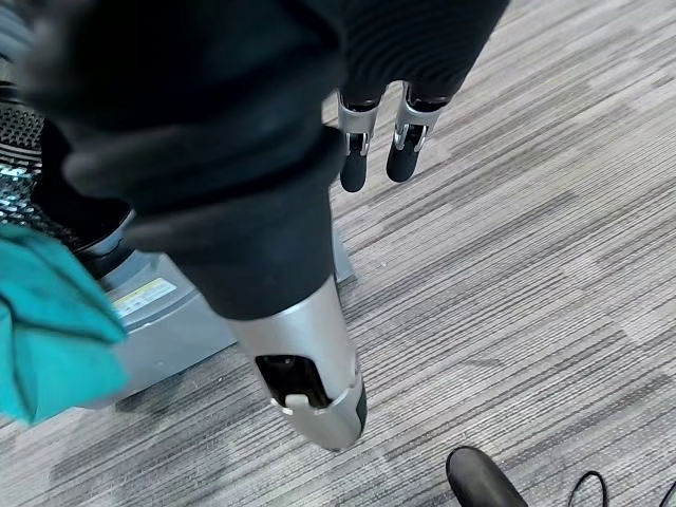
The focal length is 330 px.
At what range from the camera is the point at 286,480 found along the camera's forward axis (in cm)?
48.4

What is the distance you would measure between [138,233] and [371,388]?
490 mm

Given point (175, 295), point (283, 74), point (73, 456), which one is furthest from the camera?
point (73, 456)

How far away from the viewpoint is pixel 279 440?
0.510 meters

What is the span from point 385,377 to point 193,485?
1.112 ft

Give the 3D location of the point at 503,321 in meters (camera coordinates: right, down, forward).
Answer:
(0.278, 0.082, 0.507)

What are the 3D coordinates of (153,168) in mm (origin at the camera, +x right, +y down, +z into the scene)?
(-33, -20, 67)

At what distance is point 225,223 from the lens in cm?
7.2

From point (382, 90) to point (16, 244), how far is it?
0.388 m

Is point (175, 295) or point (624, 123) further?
point (624, 123)

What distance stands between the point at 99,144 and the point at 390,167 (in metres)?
0.118

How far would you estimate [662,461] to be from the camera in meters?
0.388

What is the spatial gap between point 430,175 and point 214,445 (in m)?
0.635

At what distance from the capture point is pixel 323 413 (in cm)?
10.6

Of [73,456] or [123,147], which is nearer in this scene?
[123,147]

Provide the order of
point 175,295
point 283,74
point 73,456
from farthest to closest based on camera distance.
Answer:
point 73,456
point 175,295
point 283,74

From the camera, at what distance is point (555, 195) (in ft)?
1.930

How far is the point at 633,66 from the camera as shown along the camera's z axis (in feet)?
2.240

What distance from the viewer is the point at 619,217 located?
54.0 centimetres

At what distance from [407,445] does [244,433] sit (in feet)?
0.820

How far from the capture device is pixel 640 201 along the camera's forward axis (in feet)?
1.777

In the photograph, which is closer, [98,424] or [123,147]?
[123,147]

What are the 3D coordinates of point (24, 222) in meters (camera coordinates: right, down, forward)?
(-0.318, -0.049, 0.358)
